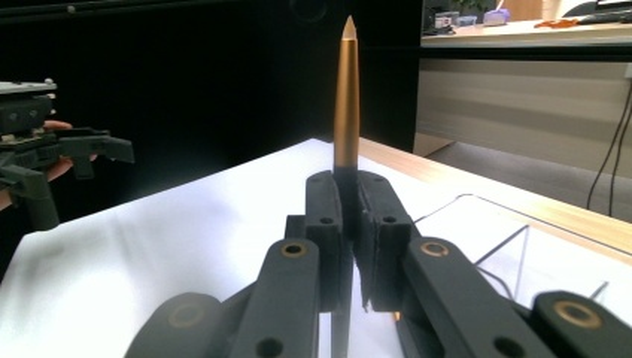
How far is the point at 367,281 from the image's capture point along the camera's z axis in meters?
0.089

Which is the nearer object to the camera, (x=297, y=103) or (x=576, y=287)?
(x=576, y=287)

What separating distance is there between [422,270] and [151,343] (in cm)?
5.0

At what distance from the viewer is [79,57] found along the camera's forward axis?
1.001 m

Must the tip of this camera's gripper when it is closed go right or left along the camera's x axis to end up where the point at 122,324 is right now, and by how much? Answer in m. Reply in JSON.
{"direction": "left", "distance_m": 0.182}

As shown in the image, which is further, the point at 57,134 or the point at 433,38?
the point at 433,38

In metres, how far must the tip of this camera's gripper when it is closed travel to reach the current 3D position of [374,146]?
0.536

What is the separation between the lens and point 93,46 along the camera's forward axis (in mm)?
1016

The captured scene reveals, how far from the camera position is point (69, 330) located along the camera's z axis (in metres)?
0.289

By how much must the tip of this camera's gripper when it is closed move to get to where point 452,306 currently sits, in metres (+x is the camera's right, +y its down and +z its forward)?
(0.014, 0.013, -0.058)

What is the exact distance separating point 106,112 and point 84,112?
62 mm

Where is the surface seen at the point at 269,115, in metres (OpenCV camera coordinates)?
(-0.206, -0.287, 1.460)

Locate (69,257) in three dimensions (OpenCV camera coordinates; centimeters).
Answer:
(-30.0, 9.5, 39.1)

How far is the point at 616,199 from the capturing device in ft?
3.911

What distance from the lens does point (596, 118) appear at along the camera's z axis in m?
1.137

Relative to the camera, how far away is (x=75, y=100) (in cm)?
101.8

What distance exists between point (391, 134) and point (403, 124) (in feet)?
0.295

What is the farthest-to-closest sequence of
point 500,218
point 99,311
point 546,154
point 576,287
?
point 546,154 → point 500,218 → point 99,311 → point 576,287

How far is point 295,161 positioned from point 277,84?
97.7 centimetres

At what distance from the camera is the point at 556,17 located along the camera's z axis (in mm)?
1472

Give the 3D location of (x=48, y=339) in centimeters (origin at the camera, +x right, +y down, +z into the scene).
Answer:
(-23.6, 14.2, 28.4)

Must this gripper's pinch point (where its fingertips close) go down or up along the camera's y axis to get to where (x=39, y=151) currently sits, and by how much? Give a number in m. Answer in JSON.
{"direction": "up", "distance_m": 0.037}

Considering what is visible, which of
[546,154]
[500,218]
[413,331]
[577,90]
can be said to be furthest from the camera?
[546,154]

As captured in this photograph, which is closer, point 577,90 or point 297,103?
point 577,90

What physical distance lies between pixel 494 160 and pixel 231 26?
1.475 m

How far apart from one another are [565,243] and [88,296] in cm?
47.2

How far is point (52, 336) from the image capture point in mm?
286
